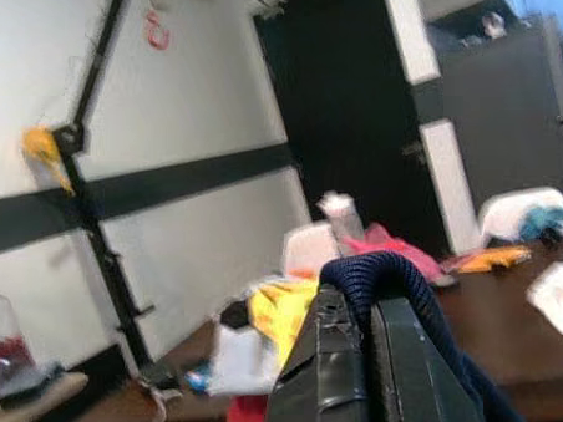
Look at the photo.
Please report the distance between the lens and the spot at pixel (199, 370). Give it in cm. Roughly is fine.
I'd estimate 95 cm.
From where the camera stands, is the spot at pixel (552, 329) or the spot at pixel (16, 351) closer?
The spot at pixel (552, 329) sits closer.
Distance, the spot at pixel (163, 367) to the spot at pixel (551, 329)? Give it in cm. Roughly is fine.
Approximately 73 cm.
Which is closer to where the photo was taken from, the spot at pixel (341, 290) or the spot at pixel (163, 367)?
Looks like the spot at pixel (341, 290).
